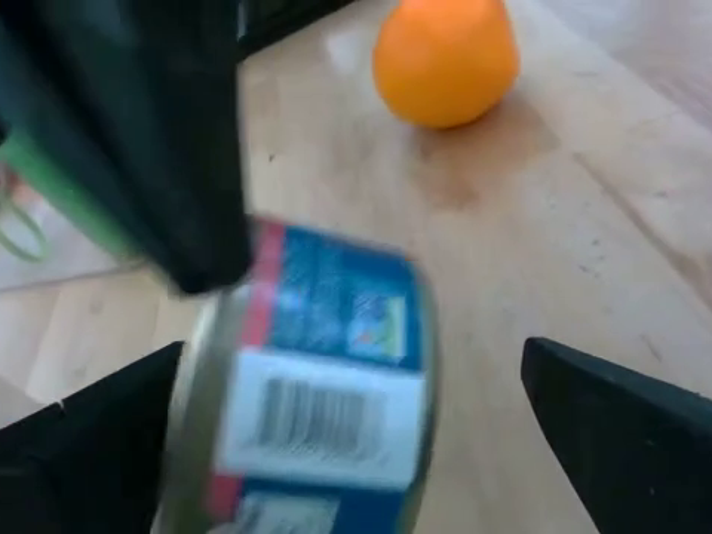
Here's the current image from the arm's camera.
Prompt: Given pixel (506, 184) and the blue-labelled can at (325, 377), return the one farther from the camera.
Response: Pixel (506, 184)

Prompt: Given pixel (416, 60) and pixel (86, 330), return the one farther from the camera.
Response: Pixel (86, 330)

Prompt: Given pixel (546, 291) and pixel (521, 48), return the one farther from the camera.
Response: Pixel (521, 48)

Prompt: Given pixel (565, 103) and pixel (697, 318), return the one farther from the camera.
Response: Pixel (565, 103)

Prompt: Report the point-to-point distance between the blue-labelled can at (325, 377) and pixel (416, 60). Round it.
Response: About 20cm

Prompt: What's the length of the vector from pixel (565, 103) to pixel (86, 330)? Round it.
Response: About 30cm

